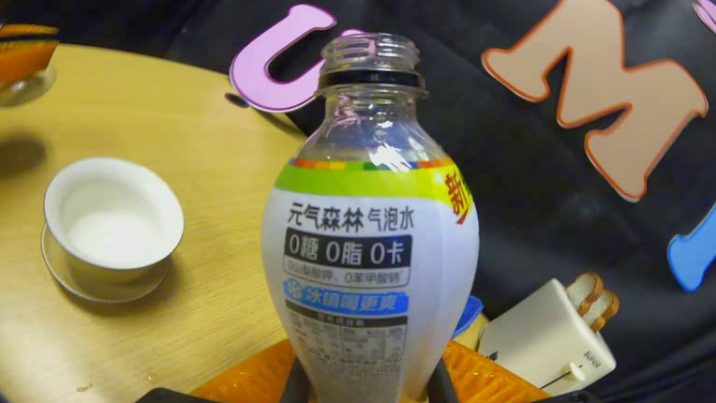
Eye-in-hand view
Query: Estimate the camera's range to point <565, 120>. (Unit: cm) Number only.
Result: 39.3
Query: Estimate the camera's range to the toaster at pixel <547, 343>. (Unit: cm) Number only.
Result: 24.9
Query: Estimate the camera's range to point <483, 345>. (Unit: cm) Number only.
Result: 34.7
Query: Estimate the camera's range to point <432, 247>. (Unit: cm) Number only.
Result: 6.3
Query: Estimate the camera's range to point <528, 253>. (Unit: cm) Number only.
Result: 46.7
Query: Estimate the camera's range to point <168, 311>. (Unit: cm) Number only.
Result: 16.4
